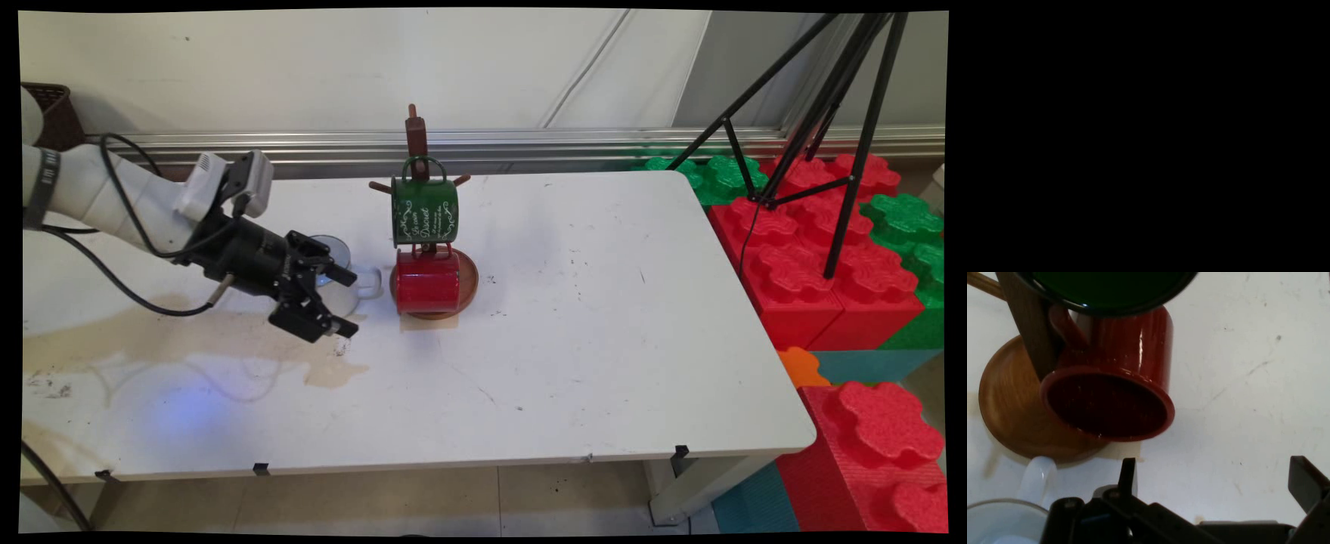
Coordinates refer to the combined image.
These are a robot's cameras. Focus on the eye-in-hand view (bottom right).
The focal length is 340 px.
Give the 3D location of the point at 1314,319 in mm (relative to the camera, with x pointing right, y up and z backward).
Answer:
(197, 105, -411)

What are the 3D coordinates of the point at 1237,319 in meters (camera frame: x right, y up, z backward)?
(0.104, 0.104, -0.405)

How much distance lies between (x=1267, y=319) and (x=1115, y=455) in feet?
0.79

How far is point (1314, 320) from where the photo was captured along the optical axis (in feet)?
1.35

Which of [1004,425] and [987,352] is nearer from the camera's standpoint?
[1004,425]

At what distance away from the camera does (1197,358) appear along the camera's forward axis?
37.8cm

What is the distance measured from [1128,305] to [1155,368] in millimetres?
78

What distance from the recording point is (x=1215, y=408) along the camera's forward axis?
1.159ft

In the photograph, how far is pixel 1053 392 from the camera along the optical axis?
257 millimetres

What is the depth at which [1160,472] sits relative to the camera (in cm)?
32.2

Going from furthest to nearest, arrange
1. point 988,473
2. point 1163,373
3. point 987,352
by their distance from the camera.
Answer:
point 987,352, point 988,473, point 1163,373

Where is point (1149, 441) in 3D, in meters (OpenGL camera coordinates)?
(0.001, -0.033, -0.335)

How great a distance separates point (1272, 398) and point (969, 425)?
0.30 m

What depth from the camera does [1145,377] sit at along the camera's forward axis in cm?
22.1

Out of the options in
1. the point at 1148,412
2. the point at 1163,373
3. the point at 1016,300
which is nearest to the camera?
the point at 1016,300

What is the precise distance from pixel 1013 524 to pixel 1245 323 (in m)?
0.32

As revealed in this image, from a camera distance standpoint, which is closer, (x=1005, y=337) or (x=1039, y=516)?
(x=1039, y=516)

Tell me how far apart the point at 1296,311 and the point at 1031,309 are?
323 mm

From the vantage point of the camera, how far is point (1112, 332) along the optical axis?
0.782 feet

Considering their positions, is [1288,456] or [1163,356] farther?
[1288,456]

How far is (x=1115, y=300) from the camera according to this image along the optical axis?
0.536 ft

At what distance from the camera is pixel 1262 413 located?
35.4 cm

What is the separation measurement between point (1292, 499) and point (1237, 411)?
0.10 meters
